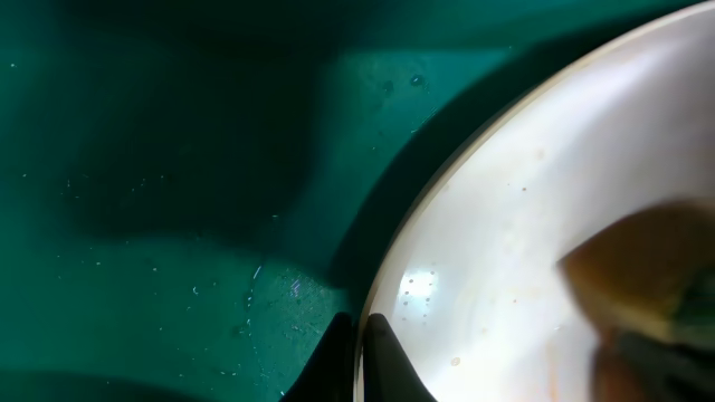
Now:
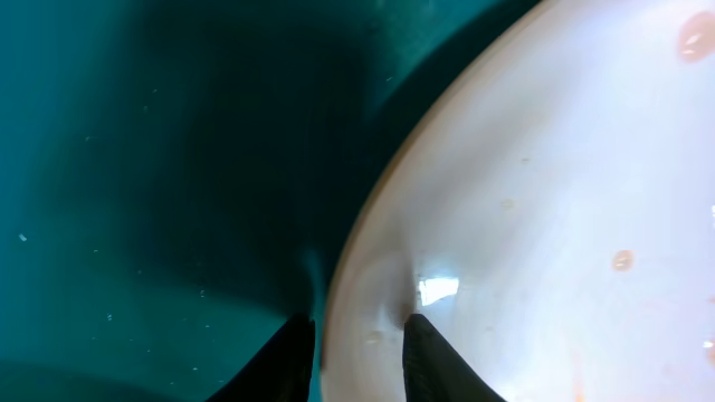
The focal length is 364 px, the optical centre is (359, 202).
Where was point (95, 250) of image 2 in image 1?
[152, 269]
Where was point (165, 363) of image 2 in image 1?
[207, 370]
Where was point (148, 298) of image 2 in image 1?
[196, 312]
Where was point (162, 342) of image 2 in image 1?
[206, 351]
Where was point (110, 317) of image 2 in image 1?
[159, 330]
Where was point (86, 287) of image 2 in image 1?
[140, 302]
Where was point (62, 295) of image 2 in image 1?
[116, 310]
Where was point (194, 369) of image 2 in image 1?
[233, 375]
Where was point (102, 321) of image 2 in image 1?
[151, 333]
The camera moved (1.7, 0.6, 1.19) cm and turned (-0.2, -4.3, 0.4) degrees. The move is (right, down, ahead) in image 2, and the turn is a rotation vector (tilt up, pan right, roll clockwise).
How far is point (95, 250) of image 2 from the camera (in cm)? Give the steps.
In image 1: (152, 269)
Lens distortion: small
Without the rotation = (152, 269) rotated by (0.2, 4.3, -0.4) degrees = (187, 266)
Parallax in x = 187 − 95 = 92 px
Pixels from centre = 187 − 359 = -172 px
Depth = (focal length × move right − pixels from centre × move ahead) ÷ parallax = (364 × 1.7 − (-172) × 1.19) ÷ 92 = (618.8 − (-204.68)) ÷ 92 = 823.48 ÷ 92 = 9.0 cm
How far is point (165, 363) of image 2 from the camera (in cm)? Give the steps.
In image 1: (207, 370)
Lens distortion: small
Without the rotation = (207, 370) rotated by (0.2, 4.3, -0.4) degrees = (239, 365)
Parallax in x = 239 − 165 = 74 px
Pixels from centre = 239 − 359 = -120 px
Depth = (focal length × move right − pixels from centre × move ahead) ÷ parallax = (364 × 1.7 − (-120) × 1.19) ÷ 74 = (618.8 − (-142.8)) ÷ 74 = 761.6 ÷ 74 = 10.3 cm
